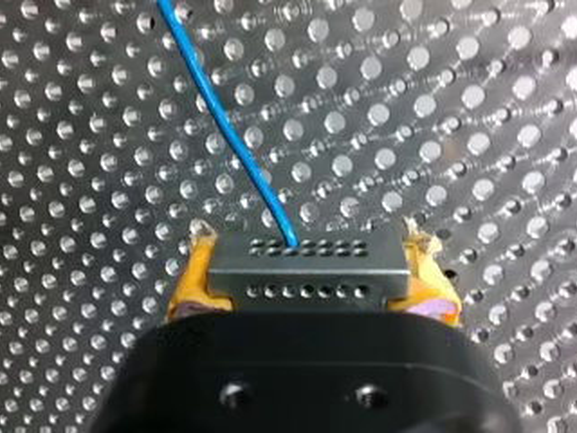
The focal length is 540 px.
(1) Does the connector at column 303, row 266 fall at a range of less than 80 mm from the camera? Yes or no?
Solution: no
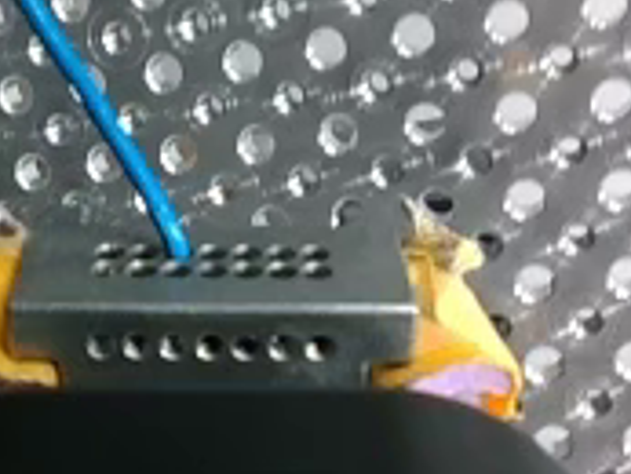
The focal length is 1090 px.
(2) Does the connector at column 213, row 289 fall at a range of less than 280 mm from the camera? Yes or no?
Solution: yes
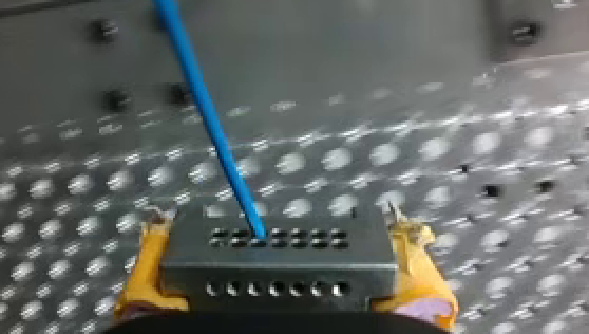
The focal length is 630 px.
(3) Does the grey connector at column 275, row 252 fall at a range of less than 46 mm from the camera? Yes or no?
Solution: no
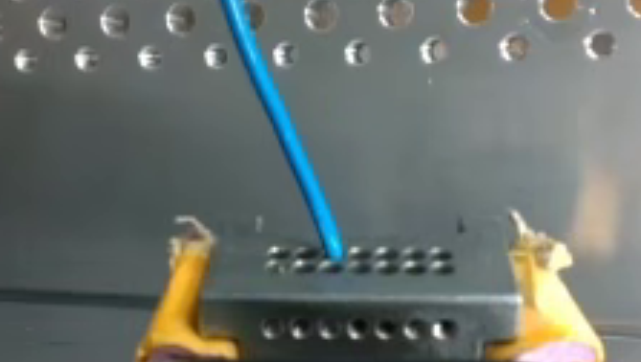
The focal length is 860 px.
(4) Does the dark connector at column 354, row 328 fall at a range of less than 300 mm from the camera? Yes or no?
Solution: yes
